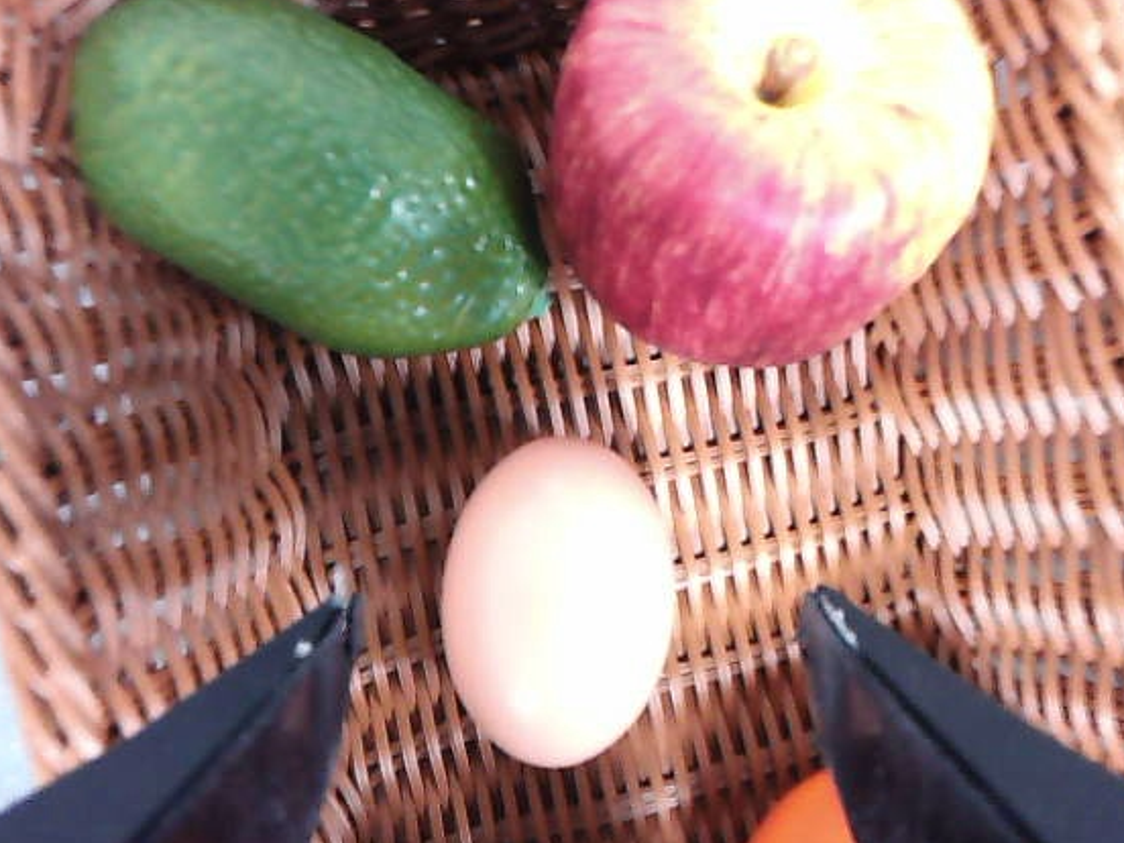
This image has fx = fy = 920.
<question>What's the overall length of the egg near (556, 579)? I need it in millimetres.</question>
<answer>58 mm</answer>
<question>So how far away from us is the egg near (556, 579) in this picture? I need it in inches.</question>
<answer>6.2 in</answer>
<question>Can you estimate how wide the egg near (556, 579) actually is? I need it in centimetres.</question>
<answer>4.1 cm</answer>
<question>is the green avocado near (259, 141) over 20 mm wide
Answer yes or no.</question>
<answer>Yes</answer>
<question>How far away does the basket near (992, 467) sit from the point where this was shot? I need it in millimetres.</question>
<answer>183 mm</answer>
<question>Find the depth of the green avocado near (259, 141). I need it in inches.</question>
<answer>5.5 in</answer>
